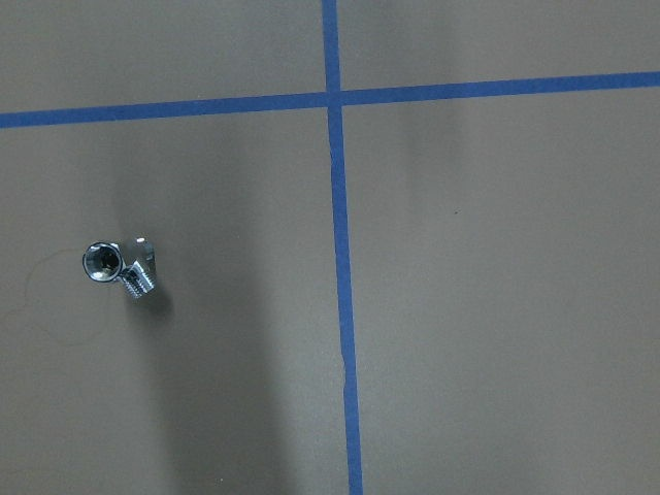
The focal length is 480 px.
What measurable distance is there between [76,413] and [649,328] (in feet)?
1.399

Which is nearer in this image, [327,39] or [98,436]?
[327,39]

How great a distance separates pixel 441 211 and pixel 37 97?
0.295 metres

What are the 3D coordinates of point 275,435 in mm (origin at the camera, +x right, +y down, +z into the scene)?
(-40, 142, 354)

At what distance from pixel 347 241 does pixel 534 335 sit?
154 millimetres

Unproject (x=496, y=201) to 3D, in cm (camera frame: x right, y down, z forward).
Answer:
(11.8, -3.1, 33.8)

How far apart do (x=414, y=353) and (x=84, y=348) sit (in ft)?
0.792

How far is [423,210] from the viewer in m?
0.338

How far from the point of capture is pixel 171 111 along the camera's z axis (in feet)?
1.088

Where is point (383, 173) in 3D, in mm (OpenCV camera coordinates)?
(37, -51, 336)

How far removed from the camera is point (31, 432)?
1.161ft

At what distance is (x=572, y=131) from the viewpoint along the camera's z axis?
333 mm

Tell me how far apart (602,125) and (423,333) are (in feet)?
0.635

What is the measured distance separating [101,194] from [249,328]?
142 millimetres

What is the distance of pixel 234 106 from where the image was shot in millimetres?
331

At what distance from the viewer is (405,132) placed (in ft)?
1.093

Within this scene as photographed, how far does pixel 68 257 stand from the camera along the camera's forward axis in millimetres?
341

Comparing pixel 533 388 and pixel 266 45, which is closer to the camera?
pixel 266 45

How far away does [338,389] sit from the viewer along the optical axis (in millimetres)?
351

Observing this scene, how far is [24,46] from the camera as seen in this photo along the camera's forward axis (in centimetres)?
32.8
